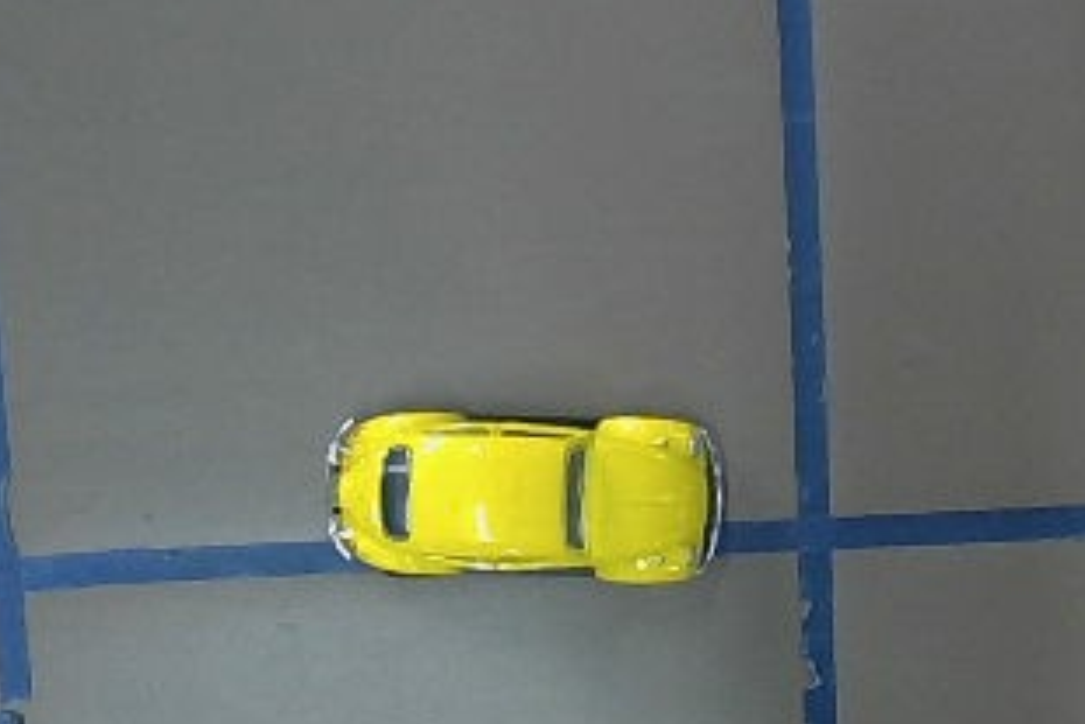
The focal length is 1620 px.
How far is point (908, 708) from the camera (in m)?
0.491
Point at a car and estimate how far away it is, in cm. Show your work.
Pixel: (432, 491)
Opposite edges: (329, 491), (721, 502)
Apparent span = sqrt((721 - 329)^2 + (502 - 491)^2) = 392 px
Real span ≈ 11.3 cm
Distance from the camera = focal length * real span / apparent span = 1620 * 11.3 / 392 = 46.7 cm
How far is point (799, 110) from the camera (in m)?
0.475
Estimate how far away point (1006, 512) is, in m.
0.486
